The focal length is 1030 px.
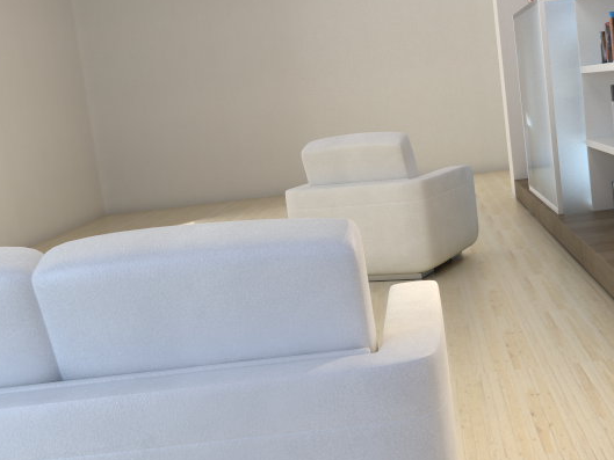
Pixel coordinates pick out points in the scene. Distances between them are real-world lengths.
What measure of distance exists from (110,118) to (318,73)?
2.53 meters

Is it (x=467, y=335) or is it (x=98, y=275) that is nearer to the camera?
(x=98, y=275)

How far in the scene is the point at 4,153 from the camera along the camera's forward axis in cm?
989

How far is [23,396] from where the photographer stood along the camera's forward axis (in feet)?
6.78

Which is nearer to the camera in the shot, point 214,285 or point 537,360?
point 214,285

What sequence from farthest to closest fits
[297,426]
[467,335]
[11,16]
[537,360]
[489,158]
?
[489,158], [11,16], [467,335], [537,360], [297,426]

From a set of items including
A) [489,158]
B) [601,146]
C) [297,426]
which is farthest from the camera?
[489,158]

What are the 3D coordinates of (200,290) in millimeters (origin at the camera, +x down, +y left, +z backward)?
(118, 206, -2033)

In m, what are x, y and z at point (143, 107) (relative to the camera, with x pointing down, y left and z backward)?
(-1.46, 1.92, -12.47)

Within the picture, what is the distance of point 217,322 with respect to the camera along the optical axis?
6.77ft

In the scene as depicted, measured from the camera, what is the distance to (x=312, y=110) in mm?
12270

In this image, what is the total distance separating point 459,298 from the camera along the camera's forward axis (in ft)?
17.0

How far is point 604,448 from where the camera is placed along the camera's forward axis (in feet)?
9.41

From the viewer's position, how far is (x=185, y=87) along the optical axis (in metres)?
12.4

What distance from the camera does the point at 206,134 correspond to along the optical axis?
12.4 meters

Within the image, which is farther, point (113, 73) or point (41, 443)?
point (113, 73)

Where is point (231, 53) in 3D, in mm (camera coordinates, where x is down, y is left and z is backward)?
(-2072, 875, -12280)

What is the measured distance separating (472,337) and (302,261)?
2.49m

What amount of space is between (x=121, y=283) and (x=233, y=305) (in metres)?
0.22

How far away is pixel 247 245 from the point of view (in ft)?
6.63

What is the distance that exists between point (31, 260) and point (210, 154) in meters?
10.4

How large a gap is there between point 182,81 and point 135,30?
0.80 metres

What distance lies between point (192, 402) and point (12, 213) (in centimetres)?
832
